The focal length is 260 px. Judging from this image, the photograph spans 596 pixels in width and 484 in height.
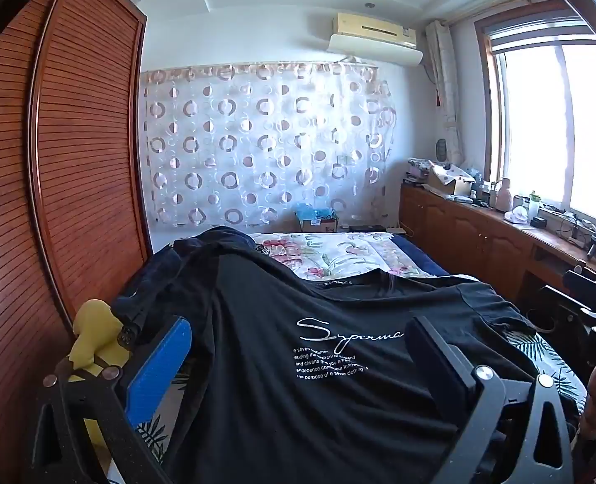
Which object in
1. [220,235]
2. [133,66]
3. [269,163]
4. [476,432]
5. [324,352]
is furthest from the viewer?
[269,163]

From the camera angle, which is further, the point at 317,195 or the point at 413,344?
the point at 317,195

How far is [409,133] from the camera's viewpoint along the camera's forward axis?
2059 millimetres

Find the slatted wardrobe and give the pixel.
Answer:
(75, 156)

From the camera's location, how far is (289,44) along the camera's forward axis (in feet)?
5.50

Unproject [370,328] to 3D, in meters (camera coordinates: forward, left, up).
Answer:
(0.378, -0.115, -0.137)

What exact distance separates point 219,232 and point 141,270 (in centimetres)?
85.4

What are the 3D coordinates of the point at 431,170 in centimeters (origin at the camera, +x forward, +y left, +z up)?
(176.5, -104.6, 56.9)

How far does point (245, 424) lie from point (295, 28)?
246.5 centimetres

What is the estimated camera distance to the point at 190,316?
287 mm

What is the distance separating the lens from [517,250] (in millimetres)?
1011

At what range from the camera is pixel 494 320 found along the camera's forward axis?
0.35 metres

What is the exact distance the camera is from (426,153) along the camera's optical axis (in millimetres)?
2138

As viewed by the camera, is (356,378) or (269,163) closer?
(356,378)

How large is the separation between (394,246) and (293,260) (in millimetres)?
608

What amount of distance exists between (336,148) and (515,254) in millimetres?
1576

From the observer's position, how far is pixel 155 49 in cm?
150.4

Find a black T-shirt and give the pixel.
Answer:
[303,405]

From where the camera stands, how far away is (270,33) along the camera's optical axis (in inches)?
63.82
